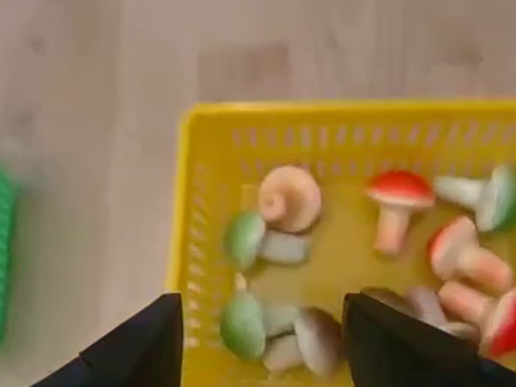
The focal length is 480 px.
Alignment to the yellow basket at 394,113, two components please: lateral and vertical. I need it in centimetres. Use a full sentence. The planar move that aligns the end effector with the yellow basket at 394,113 is 5.4cm to the right and 3.8cm up.
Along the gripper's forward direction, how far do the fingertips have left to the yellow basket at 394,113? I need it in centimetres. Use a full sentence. The approach depth from the fingertips to the yellow basket at 394,113 is about 8.6cm.
